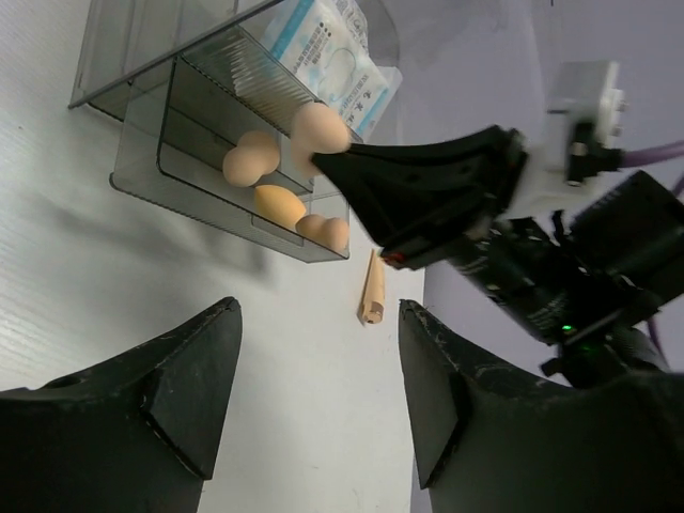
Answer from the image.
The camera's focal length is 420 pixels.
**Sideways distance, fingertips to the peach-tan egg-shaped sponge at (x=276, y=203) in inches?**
1.8 inches left, more or less.

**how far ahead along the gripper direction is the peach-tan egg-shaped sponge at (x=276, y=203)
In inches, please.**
7.5 inches from the fingertips.

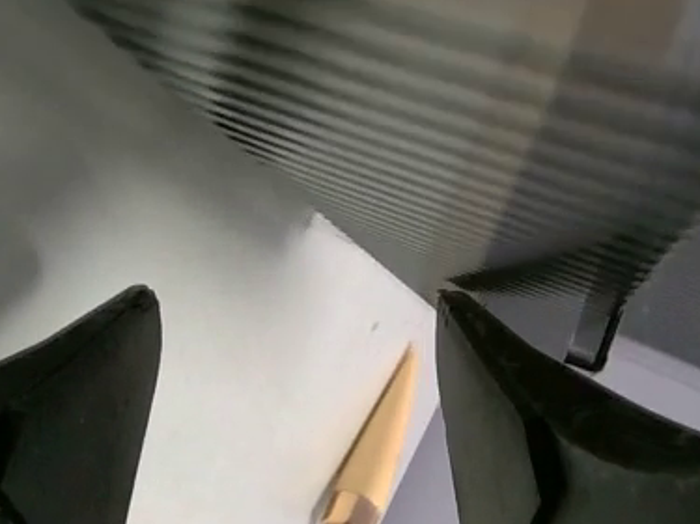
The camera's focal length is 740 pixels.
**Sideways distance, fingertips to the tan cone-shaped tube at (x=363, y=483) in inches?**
1.2 inches right, more or less.

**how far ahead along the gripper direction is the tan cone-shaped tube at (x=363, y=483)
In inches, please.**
3.3 inches from the fingertips.

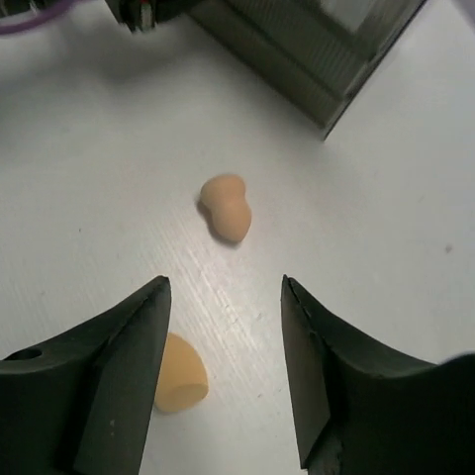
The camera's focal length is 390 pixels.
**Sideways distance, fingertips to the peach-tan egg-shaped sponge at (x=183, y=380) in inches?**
1.3 inches left, more or less.

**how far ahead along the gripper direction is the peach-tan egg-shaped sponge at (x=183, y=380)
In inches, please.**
0.5 inches from the fingertips.

